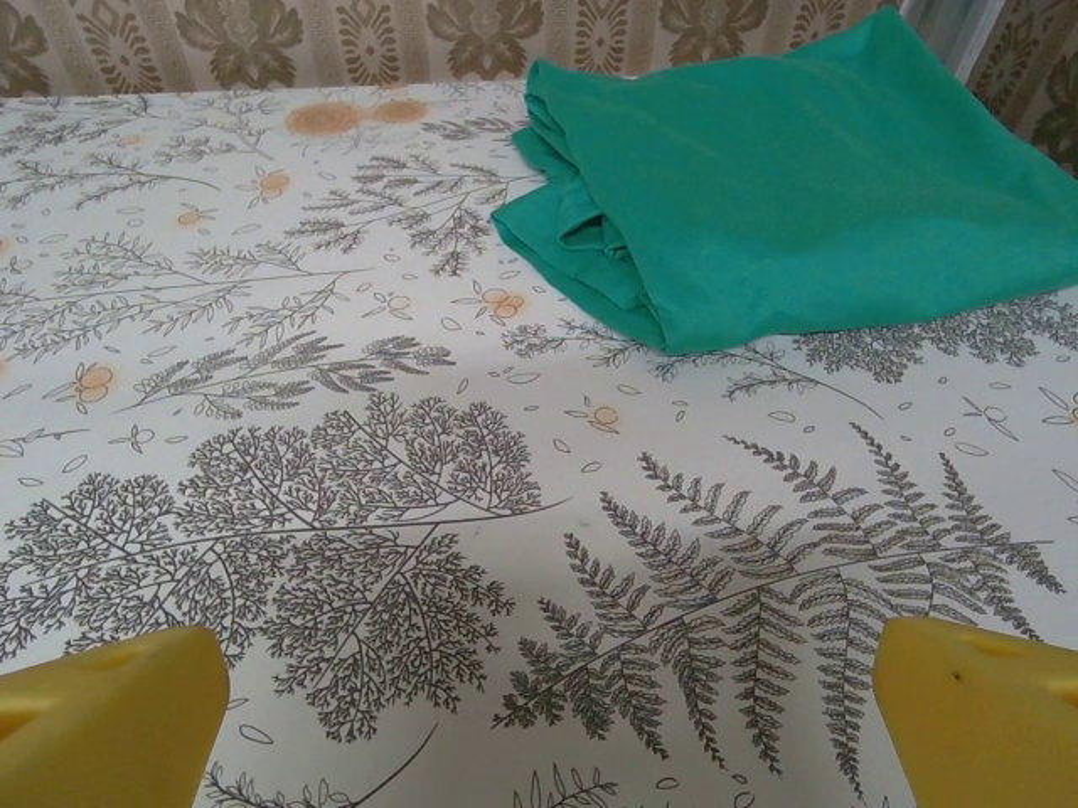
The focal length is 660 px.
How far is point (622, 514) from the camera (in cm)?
19.2
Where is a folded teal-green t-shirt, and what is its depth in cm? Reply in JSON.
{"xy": [792, 186], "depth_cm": 26.8}
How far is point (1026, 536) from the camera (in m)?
0.19
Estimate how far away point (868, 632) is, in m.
0.17
